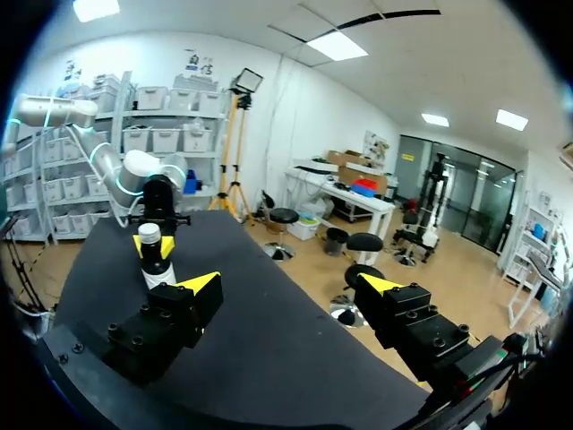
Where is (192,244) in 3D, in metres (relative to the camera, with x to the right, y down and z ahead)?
(-0.333, 0.111, 0.574)

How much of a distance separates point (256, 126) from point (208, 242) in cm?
220.6

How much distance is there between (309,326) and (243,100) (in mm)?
2100

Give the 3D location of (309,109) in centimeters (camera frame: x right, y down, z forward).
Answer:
(30.2, -166.3, 276.5)

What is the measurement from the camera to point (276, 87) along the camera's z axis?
2316mm

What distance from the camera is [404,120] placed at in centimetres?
387.1

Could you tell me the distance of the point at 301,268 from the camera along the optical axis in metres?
1.869

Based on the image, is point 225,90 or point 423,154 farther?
point 423,154

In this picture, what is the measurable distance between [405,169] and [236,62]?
16.185 feet

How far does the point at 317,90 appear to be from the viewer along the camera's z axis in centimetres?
271.2

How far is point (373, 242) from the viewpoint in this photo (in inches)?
51.34

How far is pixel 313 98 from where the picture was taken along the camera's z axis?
8.950 feet

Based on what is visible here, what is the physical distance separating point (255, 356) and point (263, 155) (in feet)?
8.567

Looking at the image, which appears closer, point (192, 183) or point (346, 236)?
point (192, 183)

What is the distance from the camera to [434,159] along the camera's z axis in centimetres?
377.5

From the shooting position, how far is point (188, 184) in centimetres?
167.8

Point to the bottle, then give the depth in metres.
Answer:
[154,260], 0.249 metres

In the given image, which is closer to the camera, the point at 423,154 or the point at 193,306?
the point at 193,306
